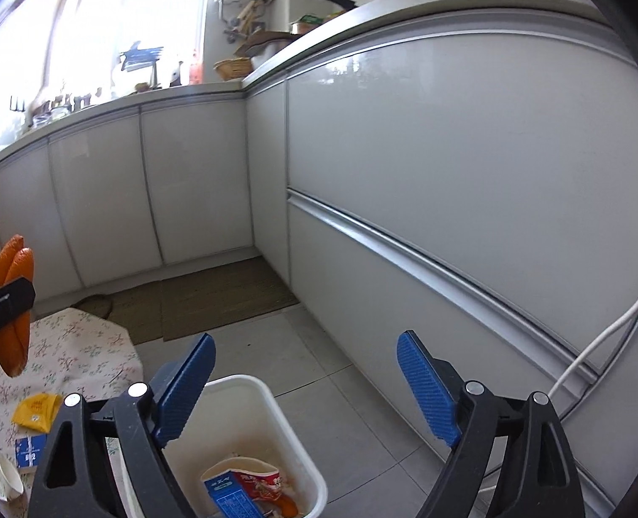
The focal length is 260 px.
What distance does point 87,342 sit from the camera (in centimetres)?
35.3

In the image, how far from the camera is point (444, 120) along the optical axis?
24.2 centimetres

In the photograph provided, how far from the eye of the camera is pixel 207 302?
2.822 ft

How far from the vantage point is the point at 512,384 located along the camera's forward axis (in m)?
0.211

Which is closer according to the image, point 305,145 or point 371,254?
point 371,254

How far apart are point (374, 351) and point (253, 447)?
29.3 cm

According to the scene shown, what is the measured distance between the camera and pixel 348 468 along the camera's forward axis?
39.1 cm

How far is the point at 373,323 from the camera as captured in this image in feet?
1.484

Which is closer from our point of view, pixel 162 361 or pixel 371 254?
pixel 371 254

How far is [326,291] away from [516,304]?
16.91 inches

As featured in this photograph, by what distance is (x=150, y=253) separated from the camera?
0.873 meters

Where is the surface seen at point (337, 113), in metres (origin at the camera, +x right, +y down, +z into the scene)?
(0.035, -0.256, 0.407)

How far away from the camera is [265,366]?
63.8 centimetres

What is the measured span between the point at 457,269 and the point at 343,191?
251 mm

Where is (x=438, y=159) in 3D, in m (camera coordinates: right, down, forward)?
(0.140, -0.116, 0.267)

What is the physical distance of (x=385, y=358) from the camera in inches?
17.37

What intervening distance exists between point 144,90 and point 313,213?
3.647 feet

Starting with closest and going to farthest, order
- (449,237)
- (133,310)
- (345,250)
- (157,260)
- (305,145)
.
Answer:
(449,237) < (345,250) < (305,145) < (133,310) < (157,260)

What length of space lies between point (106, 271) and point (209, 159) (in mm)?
618

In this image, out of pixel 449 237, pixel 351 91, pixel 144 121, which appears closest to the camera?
pixel 449 237

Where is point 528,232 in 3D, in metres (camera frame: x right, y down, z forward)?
(0.201, -0.027, 0.189)

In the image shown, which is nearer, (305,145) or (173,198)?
(305,145)

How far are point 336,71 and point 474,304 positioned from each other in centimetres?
42.4
